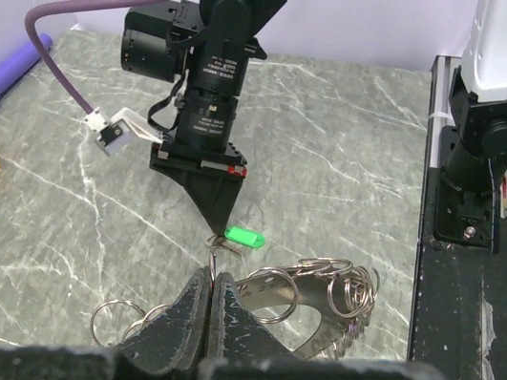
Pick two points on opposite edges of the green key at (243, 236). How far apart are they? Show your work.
True span ~ 4.8 cm
Edge pixels: (225, 231), (264, 242)
Span in pixels = sqrt((264 - 225)**2 + (242 - 231)**2) = 41 px
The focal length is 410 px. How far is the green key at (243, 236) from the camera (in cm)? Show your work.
Depth = focal length * true span / span in pixels = 410 * 4.8 / 41 = 48.0 cm
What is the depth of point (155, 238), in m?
0.503
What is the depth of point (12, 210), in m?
0.545
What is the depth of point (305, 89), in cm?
66.2
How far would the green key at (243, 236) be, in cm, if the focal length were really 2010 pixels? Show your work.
Depth = focal length * true span / span in pixels = 2010 * 4.8 / 41 = 235.3 cm
